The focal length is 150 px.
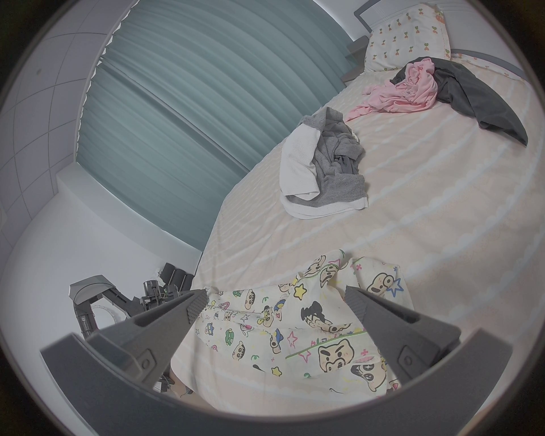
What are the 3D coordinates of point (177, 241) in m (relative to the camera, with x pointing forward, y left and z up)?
(2.059, 1.479, -0.369)

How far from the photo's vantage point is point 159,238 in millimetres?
1855

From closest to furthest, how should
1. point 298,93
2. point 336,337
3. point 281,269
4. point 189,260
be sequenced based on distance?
point 336,337 → point 281,269 → point 298,93 → point 189,260

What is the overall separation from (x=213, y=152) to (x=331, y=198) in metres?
1.427

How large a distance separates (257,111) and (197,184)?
1024 mm

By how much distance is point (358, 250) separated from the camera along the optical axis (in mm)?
224

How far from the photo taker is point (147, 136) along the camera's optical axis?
3.796ft

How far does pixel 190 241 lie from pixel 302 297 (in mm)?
2379

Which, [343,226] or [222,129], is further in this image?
[222,129]

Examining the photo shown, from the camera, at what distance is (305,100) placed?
1088mm

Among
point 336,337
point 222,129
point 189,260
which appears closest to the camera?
point 336,337

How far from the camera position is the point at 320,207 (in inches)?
13.40

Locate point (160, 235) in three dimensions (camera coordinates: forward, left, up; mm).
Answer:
(1886, 1681, -264)

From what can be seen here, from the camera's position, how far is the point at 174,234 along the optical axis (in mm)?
2028

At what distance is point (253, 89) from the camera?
1.012 meters

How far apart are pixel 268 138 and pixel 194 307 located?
1.473 metres

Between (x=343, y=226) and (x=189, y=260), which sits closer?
(x=343, y=226)

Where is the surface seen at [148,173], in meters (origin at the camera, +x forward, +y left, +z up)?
(1.423, 1.505, 0.548)

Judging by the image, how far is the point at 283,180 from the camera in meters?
0.406

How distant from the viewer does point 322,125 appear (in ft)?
1.040

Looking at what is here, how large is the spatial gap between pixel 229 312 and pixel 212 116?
1.496 metres

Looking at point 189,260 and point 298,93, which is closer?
point 298,93

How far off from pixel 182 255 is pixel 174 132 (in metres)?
1.709
